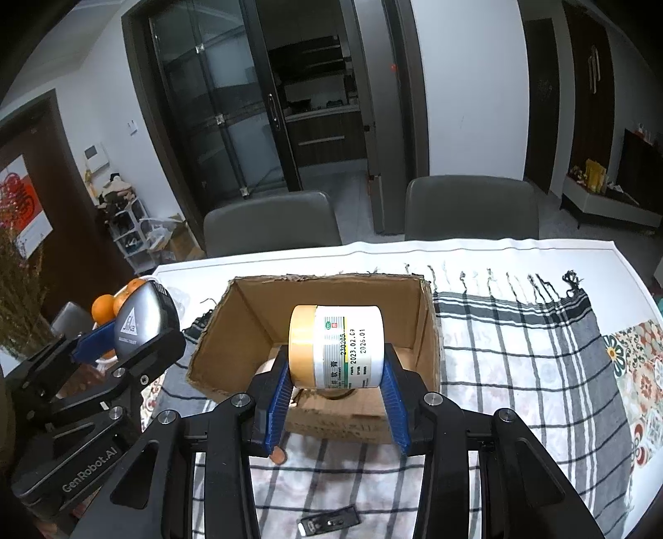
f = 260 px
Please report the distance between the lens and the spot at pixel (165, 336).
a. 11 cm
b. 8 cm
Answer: a
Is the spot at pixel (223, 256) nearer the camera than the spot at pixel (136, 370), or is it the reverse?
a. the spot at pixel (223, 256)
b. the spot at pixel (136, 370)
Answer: b
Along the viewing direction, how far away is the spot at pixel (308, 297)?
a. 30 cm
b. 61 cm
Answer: a
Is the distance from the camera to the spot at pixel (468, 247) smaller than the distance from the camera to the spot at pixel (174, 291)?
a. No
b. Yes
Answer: b
